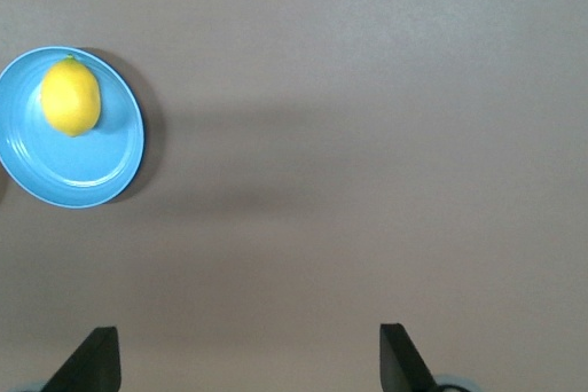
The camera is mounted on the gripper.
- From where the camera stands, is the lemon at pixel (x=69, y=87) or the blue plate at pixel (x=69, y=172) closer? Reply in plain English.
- The lemon sits closer.
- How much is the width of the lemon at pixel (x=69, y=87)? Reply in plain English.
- Looks like 6.7 cm.
